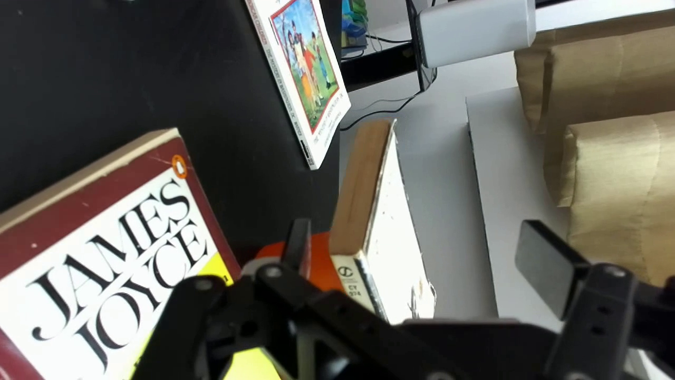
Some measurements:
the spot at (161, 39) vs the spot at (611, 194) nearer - The spot at (161, 39).
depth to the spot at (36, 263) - 0.120 meters.
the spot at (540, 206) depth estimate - 0.649 meters.
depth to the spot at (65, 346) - 0.125 meters.
